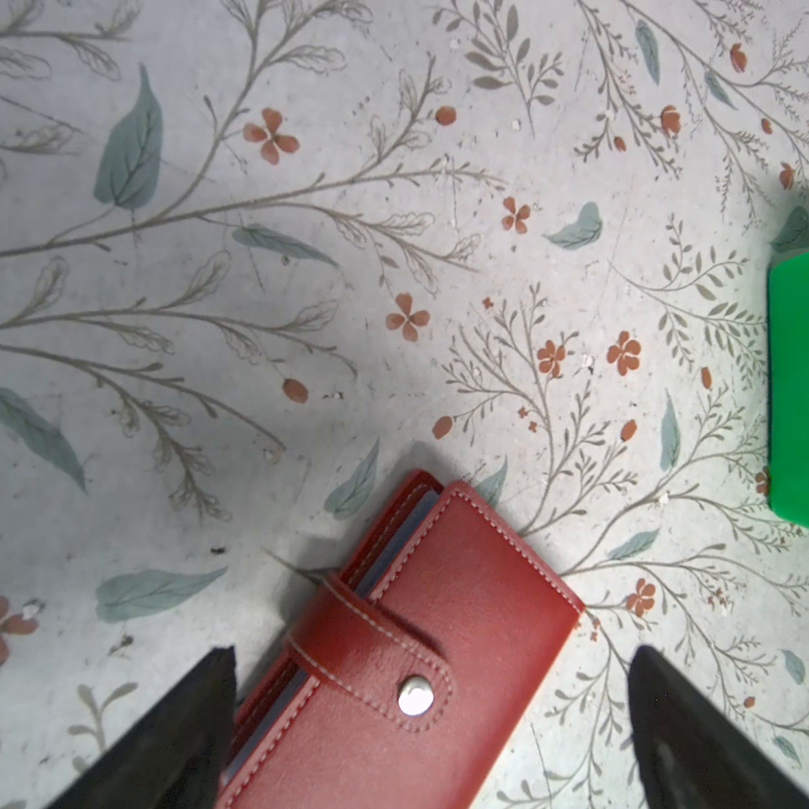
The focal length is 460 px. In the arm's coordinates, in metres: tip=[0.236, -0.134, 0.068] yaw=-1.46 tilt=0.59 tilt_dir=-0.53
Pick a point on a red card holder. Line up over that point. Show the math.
Red card holder: pixel (398, 684)
Where the gripper would land: (375, 607)
Gap right in the image ≈ 0.006 m
Gap up in the image ≈ -0.020 m
Image right, in the arm's axes = (cos(yaw), sin(yaw)) = (cos(-1.46), sin(-1.46)) = (0.111, -0.994)
Image up, in the arm's axes = (-sin(yaw), cos(yaw)) = (0.994, 0.111)
Move = gap right × image right + gap up × image up = 0.006 × (0.111, -0.994) + (-0.020) × (0.994, 0.111) = (-0.019, -0.008) m
Target = tip + move = (0.236, -0.134) + (-0.019, -0.008) = (0.217, -0.142) m
Distance to move = √((-0.019)² + (-0.008)²) = 0.021 m
Lined up to begin with (within 0.02 m)? 0.021 ≥ 0.02, so no
